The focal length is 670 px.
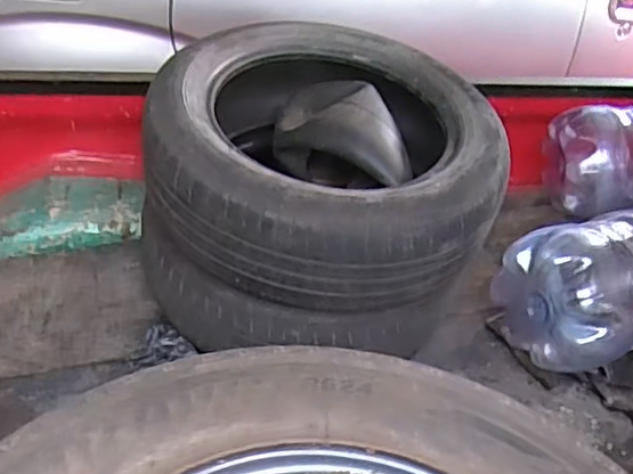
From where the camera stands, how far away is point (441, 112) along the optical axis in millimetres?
1113

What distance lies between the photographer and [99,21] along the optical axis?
1.537 meters

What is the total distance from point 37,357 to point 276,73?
2.318ft

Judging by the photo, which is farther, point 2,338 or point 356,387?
point 2,338

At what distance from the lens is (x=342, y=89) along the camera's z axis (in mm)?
1155

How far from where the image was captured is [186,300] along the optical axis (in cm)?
102.6

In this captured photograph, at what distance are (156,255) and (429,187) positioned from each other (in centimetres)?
43.7

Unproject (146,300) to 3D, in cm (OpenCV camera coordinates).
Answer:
(-29.7, 11.1, 116.4)

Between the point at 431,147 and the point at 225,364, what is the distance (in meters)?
0.727

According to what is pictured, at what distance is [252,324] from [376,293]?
0.620ft

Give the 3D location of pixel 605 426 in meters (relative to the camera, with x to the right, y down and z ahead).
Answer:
(0.469, 0.309, 1.083)

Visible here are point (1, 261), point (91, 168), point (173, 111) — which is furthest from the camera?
point (91, 168)

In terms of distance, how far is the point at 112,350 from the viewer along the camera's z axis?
109.5 cm

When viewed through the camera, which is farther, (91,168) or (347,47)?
(91,168)

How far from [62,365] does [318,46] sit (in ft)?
2.253

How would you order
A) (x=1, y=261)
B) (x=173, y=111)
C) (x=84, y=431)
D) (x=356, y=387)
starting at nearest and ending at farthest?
(x=84, y=431), (x=356, y=387), (x=173, y=111), (x=1, y=261)

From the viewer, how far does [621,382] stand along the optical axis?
1.133 meters

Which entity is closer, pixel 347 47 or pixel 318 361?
pixel 318 361

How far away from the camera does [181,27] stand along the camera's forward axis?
1.501m

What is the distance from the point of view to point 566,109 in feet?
4.625

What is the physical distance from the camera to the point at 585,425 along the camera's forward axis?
1.077 metres

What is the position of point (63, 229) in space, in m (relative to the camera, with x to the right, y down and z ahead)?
(-0.475, -0.014, 1.249)

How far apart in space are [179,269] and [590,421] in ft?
2.301
